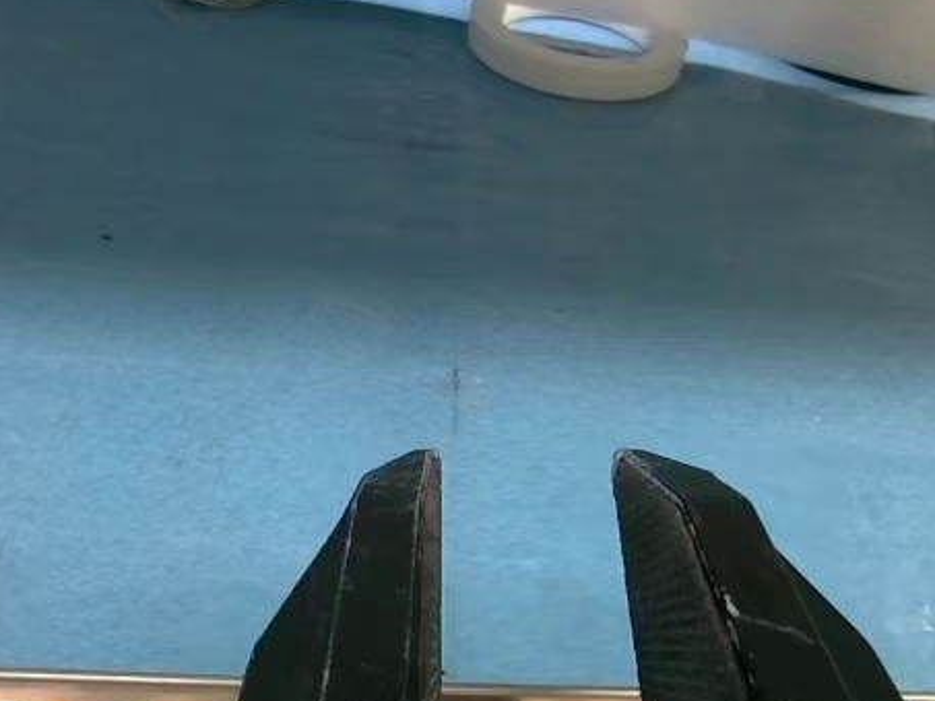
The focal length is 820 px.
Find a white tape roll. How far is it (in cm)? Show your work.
Position in the image: (583, 77)
Edges: (469, 37), (678, 74)
Apparent span = √((678 − 469)² + (74 − 37)²) = 212 px
Actual span ≈ 9.2 cm
Depth = focal length × actual span / apparent span = 820 × 9.2 / 212 = 35.6 cm
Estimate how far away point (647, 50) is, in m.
0.36
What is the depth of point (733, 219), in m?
0.29
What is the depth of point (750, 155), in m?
0.32
